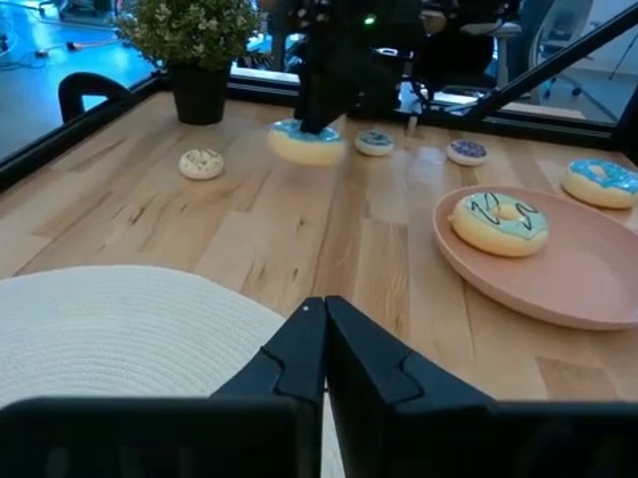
**Question:** Measure how far the spot at pixel (x=4, y=120) and the small cream donut at (x=202, y=162) are from each other.
**Answer:** 283.2 centimeters

**Question:** Is the small cream donut at (x=202, y=162) further away from the camera than the spot at pixel (x=4, y=120)?
**Answer:** No

**Question:** Is the spot at pixel (x=310, y=201) set back farther from the camera than the spot at pixel (x=419, y=166)?
**Answer:** No

**Question:** What's the distance from my viewpoint to the spot at pixel (x=443, y=215)?
**Answer:** 41.2 centimeters

**Question:** what is distance of the spot at pixel (x=258, y=96) to the camera
**Answer:** 68.7 centimeters

